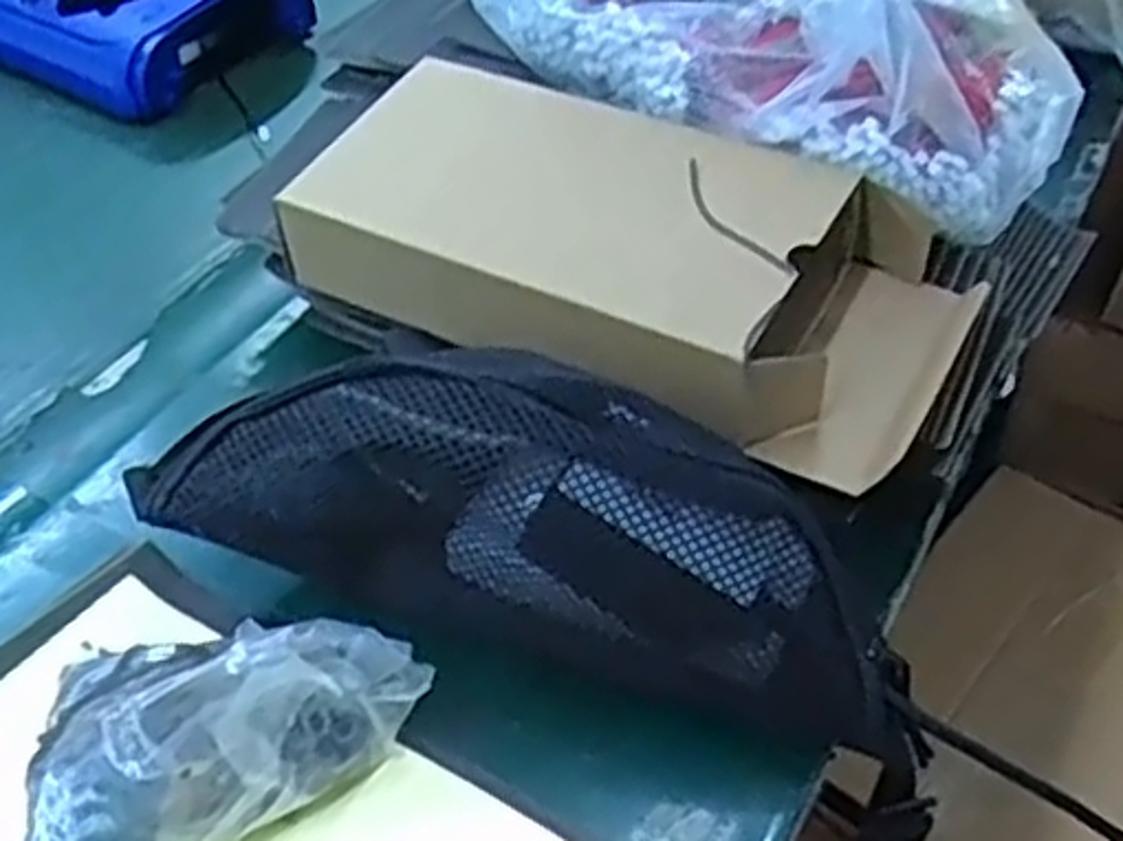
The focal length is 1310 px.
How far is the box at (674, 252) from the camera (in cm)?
58.5
